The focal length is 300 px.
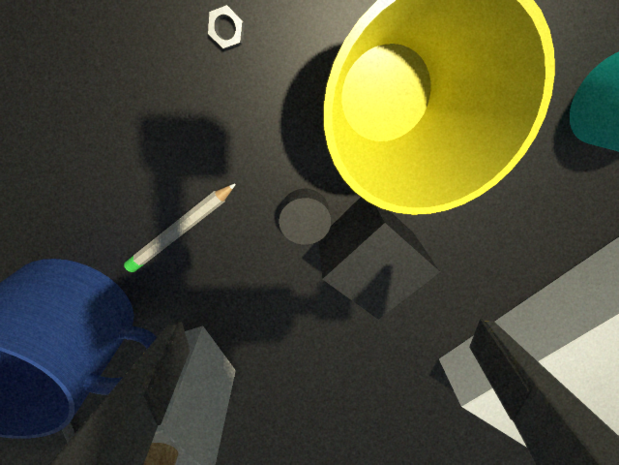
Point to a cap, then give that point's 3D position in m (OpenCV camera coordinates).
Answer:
(305,216), at (-0.003, -0.010, 0.193)

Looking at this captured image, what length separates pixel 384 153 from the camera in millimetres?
171

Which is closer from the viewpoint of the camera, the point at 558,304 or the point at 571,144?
the point at 571,144

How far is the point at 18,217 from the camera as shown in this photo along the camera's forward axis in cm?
20.8

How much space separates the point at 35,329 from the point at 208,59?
183 millimetres

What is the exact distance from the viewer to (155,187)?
20.0 centimetres

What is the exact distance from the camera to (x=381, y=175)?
146 mm

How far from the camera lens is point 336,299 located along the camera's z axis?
0.816 ft

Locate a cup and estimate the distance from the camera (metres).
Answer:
(437, 99), 0.168 metres

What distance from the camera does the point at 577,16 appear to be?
161 mm

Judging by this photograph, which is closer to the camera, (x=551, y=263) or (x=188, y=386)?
(x=188, y=386)

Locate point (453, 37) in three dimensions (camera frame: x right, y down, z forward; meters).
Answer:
(0.062, -0.084, 0.132)

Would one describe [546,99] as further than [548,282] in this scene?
No

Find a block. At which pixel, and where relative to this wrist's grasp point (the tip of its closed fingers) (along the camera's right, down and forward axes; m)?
(373,258), offset (0.029, -0.022, 0.064)

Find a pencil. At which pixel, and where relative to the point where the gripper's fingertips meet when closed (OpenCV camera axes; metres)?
[178, 229], offset (-0.096, -0.039, 0.096)

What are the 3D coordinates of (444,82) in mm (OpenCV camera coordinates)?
(71, -78, 159)

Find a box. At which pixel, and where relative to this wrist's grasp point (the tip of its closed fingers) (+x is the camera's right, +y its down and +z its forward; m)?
[198,402], offset (-0.088, 0.087, 0.113)

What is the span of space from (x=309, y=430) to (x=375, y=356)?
131 millimetres

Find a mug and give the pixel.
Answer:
(60, 340)

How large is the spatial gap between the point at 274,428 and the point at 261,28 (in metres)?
0.36

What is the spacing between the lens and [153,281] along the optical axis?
236mm

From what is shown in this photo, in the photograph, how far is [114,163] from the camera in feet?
0.63

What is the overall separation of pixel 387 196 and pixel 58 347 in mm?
206
